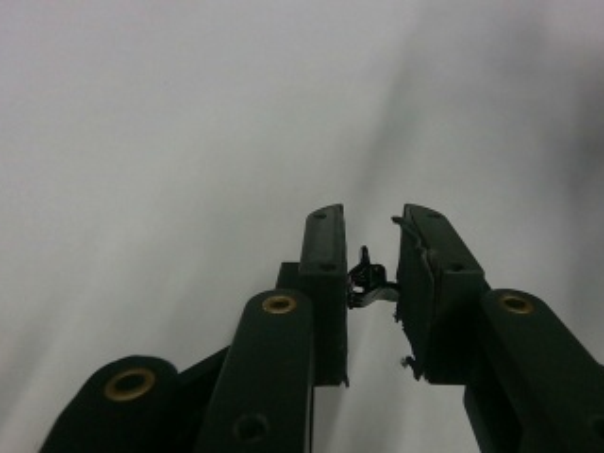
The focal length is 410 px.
Query: How far from the camera would you say the point at <529, 167> is?
[A] 11.2 inches [B] 6.6 inches
Result: [B] 6.6 inches
Query: How far away from the viewer does the point at <72, 289> sit?
[A] 10.3 inches [B] 6.1 inches [C] 29.8 inches [D] 17.5 inches
Result: [B] 6.1 inches
Query: What's the z-distance of the point at <178, 68> from the camera?
[A] 8.2 inches [B] 2.1 inches [C] 5.2 inches [D] 3.3 inches
Result: [A] 8.2 inches
Query: I'd like the distance from the camera to the point at <467, 155>.
[A] 6.8 inches [B] 4.7 inches
Result: [A] 6.8 inches
Query: What distance is the point at <597, 193> from the camera at?
[A] 6.3 inches [B] 1.9 inches [C] 11.5 inches [D] 3.5 inches
Result: [A] 6.3 inches
Query: What is the depth value of the point at <144, 425>?
[A] 1.3 inches [B] 3.5 inches [C] 2.1 inches [D] 5.9 inches
Result: [C] 2.1 inches
Query: I want to know how far the point at <110, 172> is from the camera.
[A] 1.8 inches [B] 3.5 inches [C] 7.1 inches [D] 0.9 inches
Result: [C] 7.1 inches
